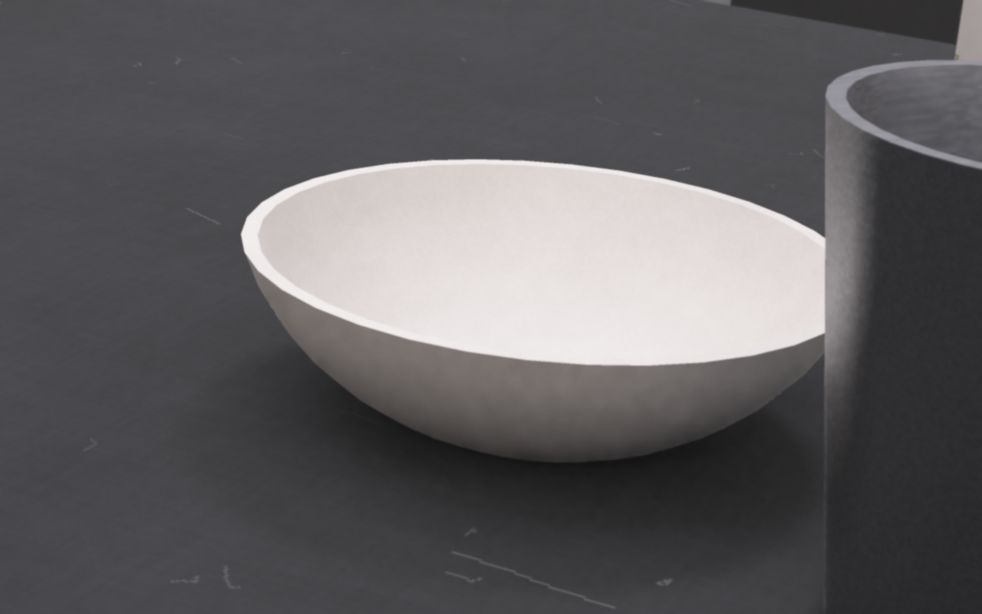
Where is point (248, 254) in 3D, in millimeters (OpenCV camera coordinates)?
(-44, -9, 413)

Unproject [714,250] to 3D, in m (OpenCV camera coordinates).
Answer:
(0.046, -0.011, 0.468)

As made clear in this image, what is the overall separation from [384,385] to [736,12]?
1.387 feet

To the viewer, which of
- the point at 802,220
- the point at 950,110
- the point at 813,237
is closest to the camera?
the point at 950,110

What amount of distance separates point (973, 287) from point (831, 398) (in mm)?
40

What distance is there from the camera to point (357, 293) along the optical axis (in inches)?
17.93

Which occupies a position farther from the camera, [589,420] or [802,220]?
[802,220]

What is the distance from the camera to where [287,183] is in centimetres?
56.2

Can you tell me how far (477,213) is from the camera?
0.478 metres

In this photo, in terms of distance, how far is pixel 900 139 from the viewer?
0.321 metres

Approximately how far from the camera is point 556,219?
0.480 meters

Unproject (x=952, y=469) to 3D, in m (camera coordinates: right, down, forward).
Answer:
(0.066, 0.023, 0.330)

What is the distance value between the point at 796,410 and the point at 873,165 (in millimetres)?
132

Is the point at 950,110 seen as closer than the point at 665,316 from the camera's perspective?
Yes

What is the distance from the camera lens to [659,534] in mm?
391

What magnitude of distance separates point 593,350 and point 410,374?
0.081 metres

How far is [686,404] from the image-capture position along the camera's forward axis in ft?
1.274

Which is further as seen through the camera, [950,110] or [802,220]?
[802,220]

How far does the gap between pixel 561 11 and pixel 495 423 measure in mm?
395

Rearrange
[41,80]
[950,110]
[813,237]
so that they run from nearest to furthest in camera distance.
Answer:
[950,110] < [813,237] < [41,80]

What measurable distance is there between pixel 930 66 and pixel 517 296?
0.131 meters

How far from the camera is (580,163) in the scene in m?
0.599

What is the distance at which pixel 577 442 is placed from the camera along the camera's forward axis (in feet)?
1.293
